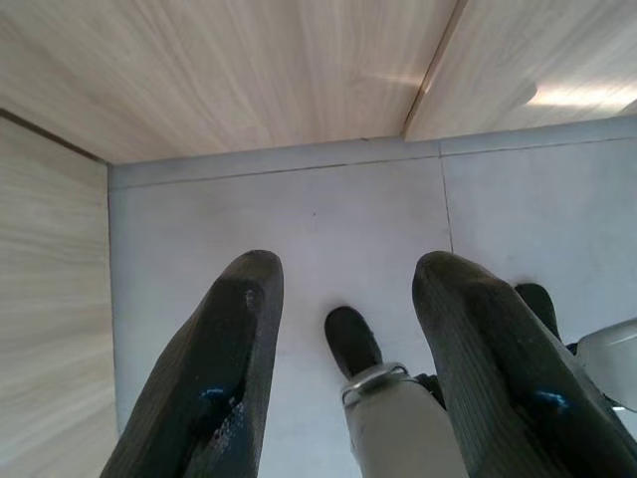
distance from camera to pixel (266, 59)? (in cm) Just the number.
42.0

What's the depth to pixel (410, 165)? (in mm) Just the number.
686

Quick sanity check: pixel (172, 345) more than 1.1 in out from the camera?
Yes.

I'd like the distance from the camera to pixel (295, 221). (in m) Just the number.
0.682

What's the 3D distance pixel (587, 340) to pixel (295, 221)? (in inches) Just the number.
17.4

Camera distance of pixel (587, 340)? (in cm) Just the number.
37.3

